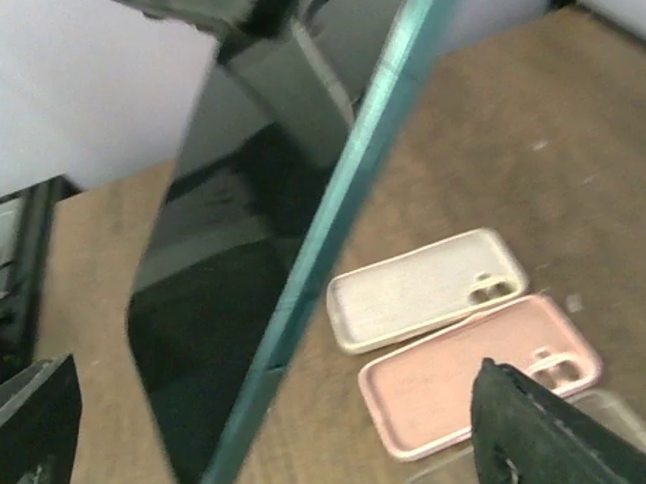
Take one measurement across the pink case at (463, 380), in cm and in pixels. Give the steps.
Actual span: about 15.9 cm
Edge pixels: (372, 419), (578, 331)
Span in pixels = sqrt((578 - 372)^2 + (419 - 331)^2) = 224 px
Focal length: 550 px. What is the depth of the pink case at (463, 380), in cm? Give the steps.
Depth = focal length * actual span / span in pixels = 550 * 15.9 / 224 = 39.0 cm
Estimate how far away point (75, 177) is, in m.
0.779
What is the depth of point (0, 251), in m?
0.680
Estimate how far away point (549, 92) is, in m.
0.589
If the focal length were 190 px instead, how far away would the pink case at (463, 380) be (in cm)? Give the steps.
Depth = focal length * actual span / span in pixels = 190 * 15.9 / 224 = 13.5 cm
